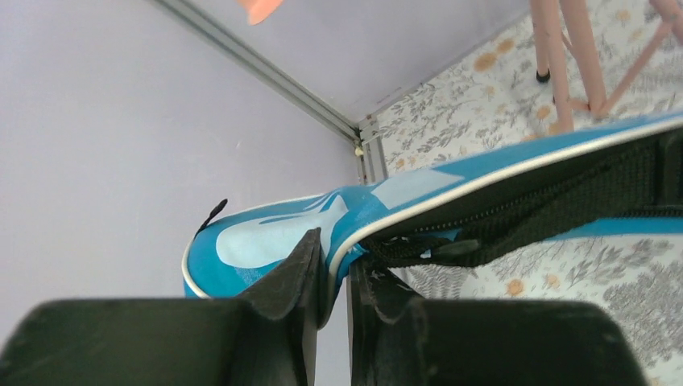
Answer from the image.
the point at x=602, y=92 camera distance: 410 mm
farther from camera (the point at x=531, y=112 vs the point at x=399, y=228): the point at x=531, y=112
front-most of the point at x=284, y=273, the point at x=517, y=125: the point at x=284, y=273
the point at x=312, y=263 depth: 105 mm
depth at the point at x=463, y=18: 611 mm
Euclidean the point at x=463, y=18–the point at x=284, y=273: 657 mm
